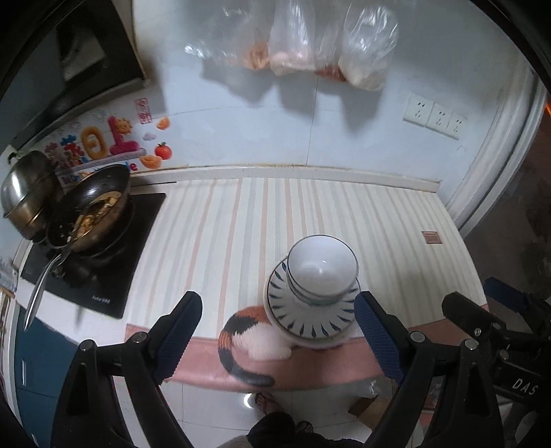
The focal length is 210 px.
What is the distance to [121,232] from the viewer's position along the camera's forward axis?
41.7 centimetres

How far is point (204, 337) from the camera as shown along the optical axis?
1.144 feet

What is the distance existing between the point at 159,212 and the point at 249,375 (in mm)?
475

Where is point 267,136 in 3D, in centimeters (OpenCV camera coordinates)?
(-2.8, -26.4, 52.9)

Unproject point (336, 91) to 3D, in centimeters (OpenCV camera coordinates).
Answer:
(14.3, -35.1, 41.7)

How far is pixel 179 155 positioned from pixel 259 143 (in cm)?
24.3

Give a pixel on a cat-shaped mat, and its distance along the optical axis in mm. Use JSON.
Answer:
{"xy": [248, 334], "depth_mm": 357}

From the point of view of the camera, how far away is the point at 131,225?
497mm

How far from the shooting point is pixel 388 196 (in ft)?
2.00

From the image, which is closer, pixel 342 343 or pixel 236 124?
pixel 342 343

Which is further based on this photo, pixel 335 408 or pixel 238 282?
pixel 335 408

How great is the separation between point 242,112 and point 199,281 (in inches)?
16.46

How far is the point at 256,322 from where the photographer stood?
372 millimetres

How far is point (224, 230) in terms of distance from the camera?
19.82 inches

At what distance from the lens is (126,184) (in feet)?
1.31

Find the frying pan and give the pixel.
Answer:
(93, 214)

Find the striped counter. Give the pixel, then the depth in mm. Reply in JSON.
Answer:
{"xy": [241, 224], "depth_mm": 515}

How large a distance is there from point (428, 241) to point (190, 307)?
24.83 inches

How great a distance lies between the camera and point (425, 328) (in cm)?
35.7

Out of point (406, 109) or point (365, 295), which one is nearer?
point (365, 295)
